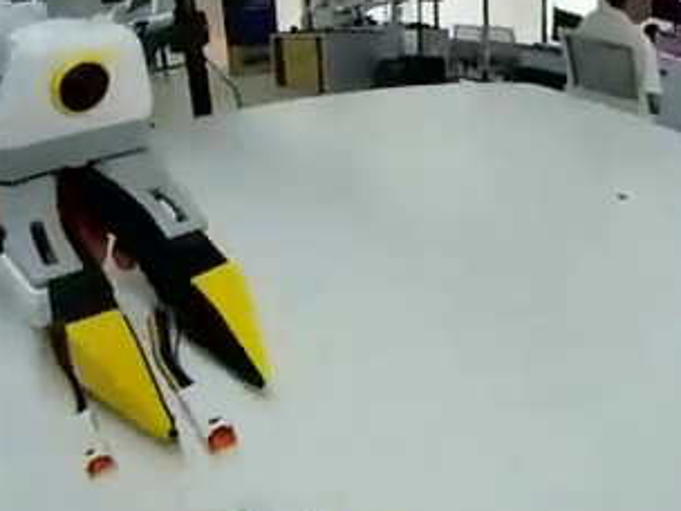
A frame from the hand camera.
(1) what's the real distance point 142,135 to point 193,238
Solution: It comes to 6.2 cm.
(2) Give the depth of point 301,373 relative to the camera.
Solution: Estimated at 17.7 cm.
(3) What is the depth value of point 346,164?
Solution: 40.8 cm, roughly.
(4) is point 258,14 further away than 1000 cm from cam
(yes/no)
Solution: No.
